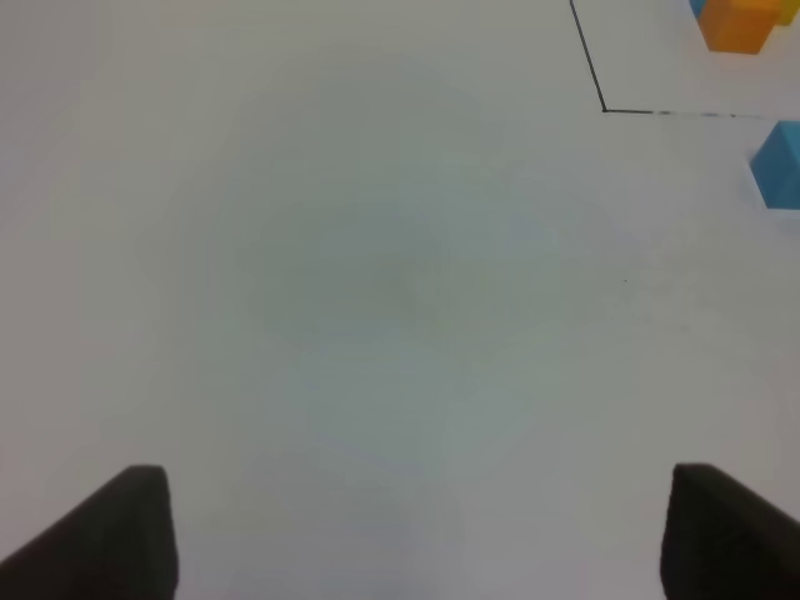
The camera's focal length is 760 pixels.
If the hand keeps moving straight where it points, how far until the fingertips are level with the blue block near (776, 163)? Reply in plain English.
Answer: Roughly 36.7 cm.
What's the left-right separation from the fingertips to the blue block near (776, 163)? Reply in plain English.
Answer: About 22.8 cm to the right.
